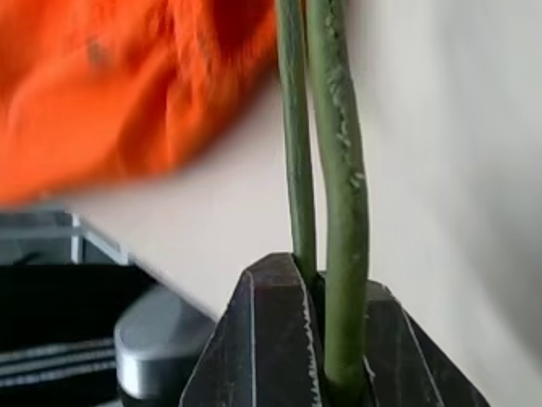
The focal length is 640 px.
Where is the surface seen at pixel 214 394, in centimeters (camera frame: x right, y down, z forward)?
(-0.6, 1.9, 6.3)

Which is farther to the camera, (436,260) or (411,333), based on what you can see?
(436,260)

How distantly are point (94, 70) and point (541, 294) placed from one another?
0.147 meters

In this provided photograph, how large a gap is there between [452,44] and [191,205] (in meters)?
0.109

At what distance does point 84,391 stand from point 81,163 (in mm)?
869

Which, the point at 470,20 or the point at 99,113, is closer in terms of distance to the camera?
the point at 470,20

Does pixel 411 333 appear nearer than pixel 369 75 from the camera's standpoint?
Yes

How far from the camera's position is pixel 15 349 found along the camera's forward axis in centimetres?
92.7

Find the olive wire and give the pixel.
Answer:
(342, 209)

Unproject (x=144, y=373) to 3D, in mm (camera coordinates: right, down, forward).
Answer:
(-95, 127, 469)

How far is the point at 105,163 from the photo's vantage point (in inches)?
8.25

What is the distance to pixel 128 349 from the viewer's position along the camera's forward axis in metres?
0.482

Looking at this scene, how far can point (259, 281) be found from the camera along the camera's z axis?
76 mm

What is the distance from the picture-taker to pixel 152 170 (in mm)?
206

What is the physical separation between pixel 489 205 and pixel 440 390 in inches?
2.65

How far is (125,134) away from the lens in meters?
0.196

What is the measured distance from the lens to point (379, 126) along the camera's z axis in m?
0.146

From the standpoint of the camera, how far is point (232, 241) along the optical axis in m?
0.195
